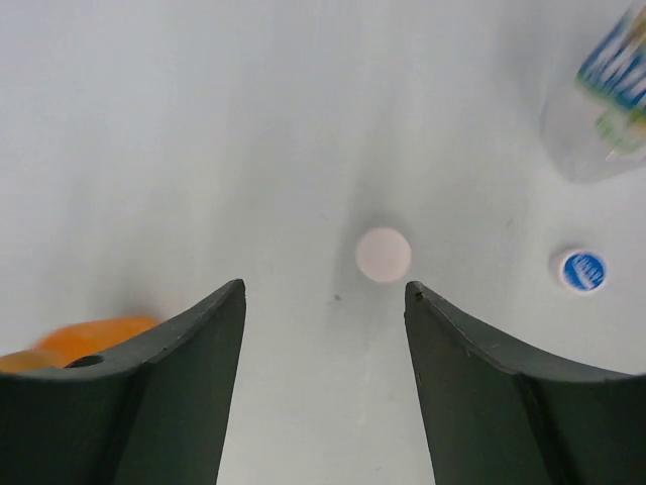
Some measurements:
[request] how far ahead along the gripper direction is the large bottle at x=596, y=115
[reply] It's 98 mm.
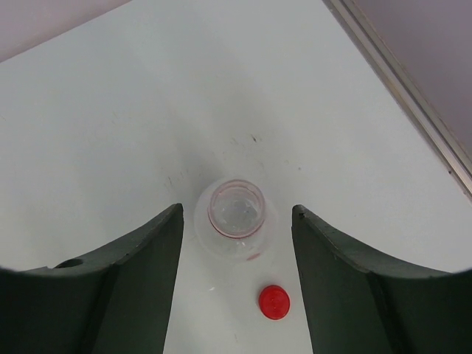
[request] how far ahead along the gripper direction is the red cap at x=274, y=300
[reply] It's 6 mm.
